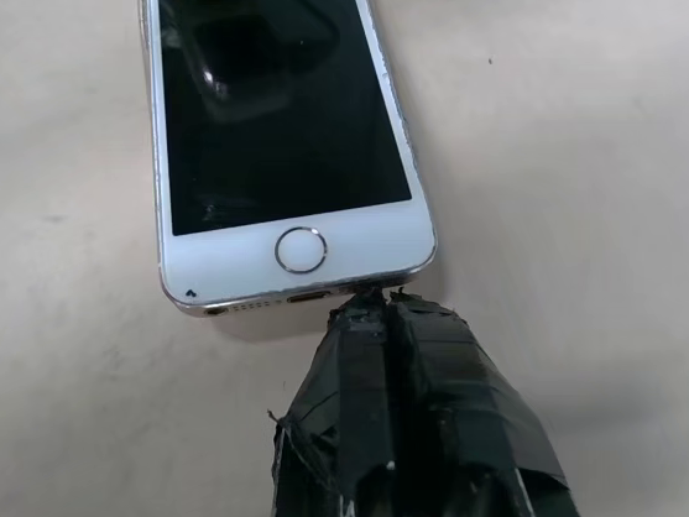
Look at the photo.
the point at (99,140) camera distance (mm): 116
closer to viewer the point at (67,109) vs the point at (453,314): point at (453,314)
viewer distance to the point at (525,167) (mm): 122
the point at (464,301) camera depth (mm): 108
